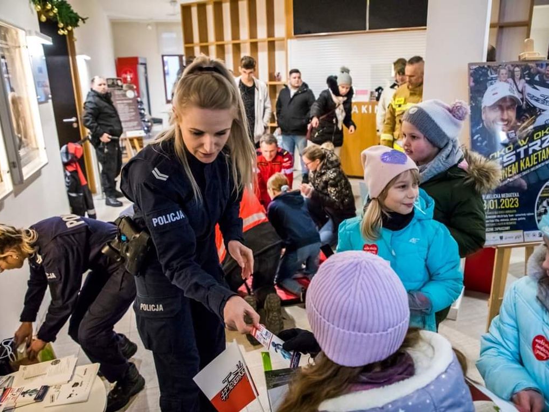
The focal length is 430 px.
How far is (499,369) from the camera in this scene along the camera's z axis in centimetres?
123

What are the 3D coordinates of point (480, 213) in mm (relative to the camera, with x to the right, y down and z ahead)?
(869, 31, 1794)

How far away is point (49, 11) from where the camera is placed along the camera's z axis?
4.11 metres

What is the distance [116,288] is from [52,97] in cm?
476

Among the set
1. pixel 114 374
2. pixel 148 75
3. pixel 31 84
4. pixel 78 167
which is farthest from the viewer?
pixel 148 75

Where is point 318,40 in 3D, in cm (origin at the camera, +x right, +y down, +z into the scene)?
(70, -265, 684)

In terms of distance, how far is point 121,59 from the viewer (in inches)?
442

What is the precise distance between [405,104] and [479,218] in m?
2.22

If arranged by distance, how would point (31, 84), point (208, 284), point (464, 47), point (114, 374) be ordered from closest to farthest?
1. point (208, 284)
2. point (114, 374)
3. point (464, 47)
4. point (31, 84)

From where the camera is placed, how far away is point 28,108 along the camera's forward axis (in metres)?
3.12

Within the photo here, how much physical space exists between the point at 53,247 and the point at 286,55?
5914 millimetres

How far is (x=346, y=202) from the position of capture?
3.50 m

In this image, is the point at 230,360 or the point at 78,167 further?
the point at 78,167

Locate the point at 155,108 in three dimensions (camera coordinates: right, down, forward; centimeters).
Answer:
(-348, -286, 1259)

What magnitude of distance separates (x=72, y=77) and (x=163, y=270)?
5480 mm

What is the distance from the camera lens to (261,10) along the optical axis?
7.30m

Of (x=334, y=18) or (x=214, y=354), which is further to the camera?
(x=334, y=18)

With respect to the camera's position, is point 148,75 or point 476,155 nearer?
point 476,155

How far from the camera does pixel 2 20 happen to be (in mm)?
2674

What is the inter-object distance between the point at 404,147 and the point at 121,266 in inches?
56.4

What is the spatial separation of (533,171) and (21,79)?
339 cm

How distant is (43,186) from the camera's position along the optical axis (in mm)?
3290

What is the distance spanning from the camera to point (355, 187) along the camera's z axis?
6306mm
